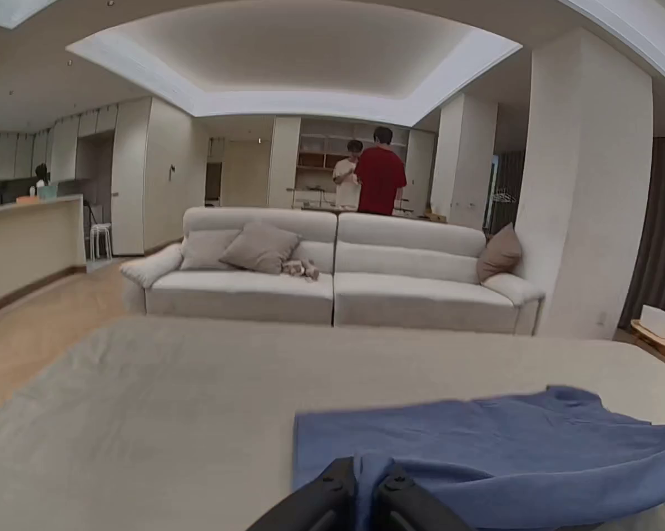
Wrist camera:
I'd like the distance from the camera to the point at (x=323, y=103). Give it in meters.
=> 4.958 m
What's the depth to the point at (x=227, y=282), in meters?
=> 1.777 m
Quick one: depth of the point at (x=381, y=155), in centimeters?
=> 312.3 cm
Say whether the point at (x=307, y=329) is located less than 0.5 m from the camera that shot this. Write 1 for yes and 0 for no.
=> 0
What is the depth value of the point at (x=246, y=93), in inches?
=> 186.1 in
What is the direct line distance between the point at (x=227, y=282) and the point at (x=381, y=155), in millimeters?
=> 2117 mm
